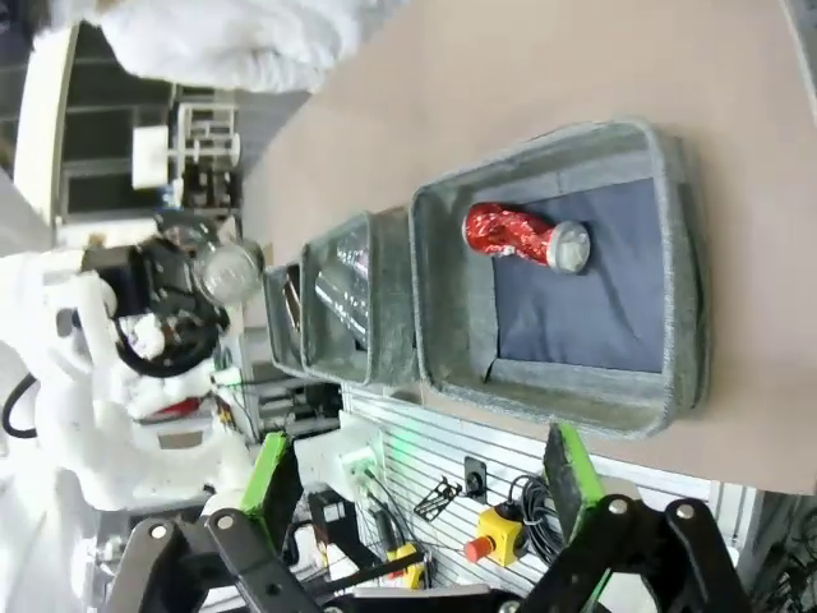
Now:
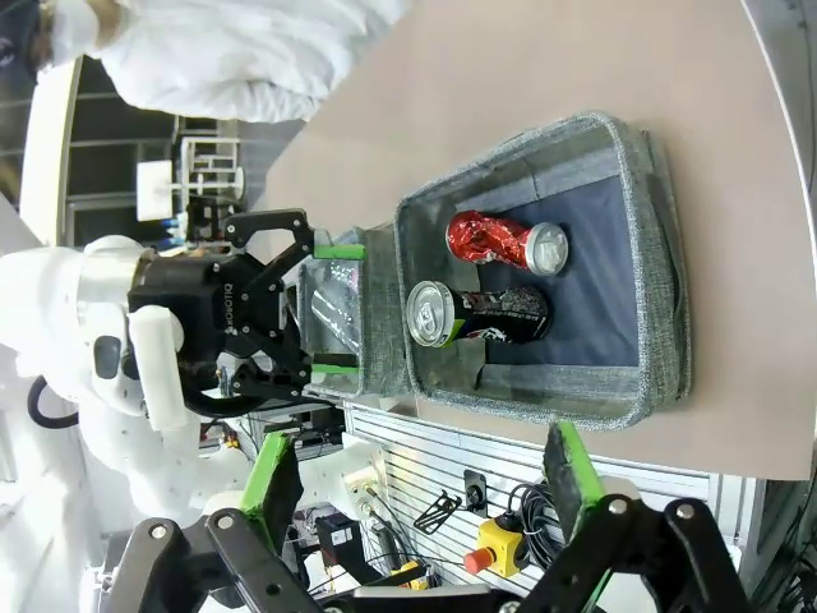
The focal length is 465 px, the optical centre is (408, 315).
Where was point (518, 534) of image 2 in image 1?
[518, 523]
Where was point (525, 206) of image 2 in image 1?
[546, 201]
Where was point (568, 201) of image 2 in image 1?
[592, 199]
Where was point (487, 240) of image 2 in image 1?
[505, 235]
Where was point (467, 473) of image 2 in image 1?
[468, 459]
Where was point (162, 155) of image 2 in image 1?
[159, 121]
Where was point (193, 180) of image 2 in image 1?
[189, 147]
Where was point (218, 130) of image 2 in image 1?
[216, 97]
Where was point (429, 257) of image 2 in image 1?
[443, 247]
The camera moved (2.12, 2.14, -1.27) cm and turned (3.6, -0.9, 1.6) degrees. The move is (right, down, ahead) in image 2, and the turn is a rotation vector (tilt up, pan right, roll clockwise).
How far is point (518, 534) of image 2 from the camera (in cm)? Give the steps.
Match in image 1: (518, 523)
Lens distortion: too large to triangulate
Depth by eye ≈ 65.5 cm
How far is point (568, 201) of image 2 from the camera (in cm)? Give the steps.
Match in image 1: (592, 199)
Lens distortion: too large to triangulate
Depth by eye ≈ 39.7 cm
